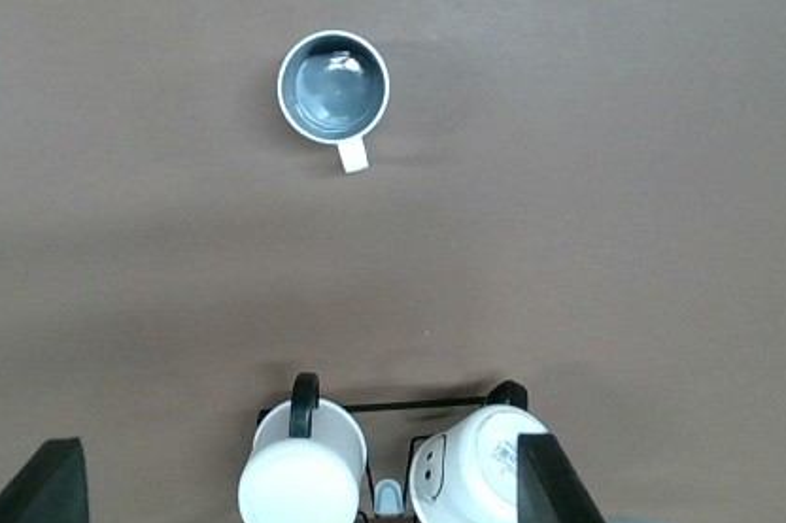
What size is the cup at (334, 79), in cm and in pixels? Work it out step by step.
Actual size ≈ 8.7 cm
Edge pixels: (316, 140), (349, 34)
Size in the image = √((349 − 316)² + (140 − 34)²) = 111 px
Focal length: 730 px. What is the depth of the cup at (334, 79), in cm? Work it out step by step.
Depth = focal length × actual size ÷ size in the image = 730 × 8.7 ÷ 111 = 57.2 cm
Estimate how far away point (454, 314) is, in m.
0.649
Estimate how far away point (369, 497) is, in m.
0.665
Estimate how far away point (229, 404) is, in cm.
66.7
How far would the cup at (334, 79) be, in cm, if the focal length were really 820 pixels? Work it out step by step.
Depth = focal length × actual size ÷ size in the image = 820 × 8.7 ÷ 111 = 64.3 cm
